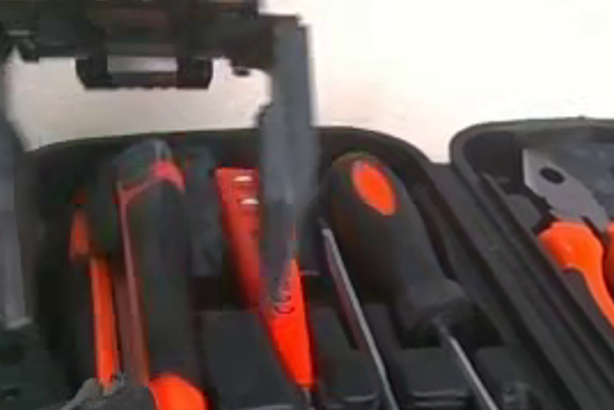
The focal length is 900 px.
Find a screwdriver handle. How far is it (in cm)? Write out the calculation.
Position in the image: (376, 223)
Endpoints: (353, 269), (424, 228)
Size in the image = √((424 - 353)² + (269 - 228)²) = 82 px
Real size ≈ 2.6 cm
Distance = focal length × real size / size in the image = 900 × 2.6 / 82 = 28.5 cm
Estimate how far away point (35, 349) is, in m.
0.221
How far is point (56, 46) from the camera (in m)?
0.233
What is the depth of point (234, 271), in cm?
27.4
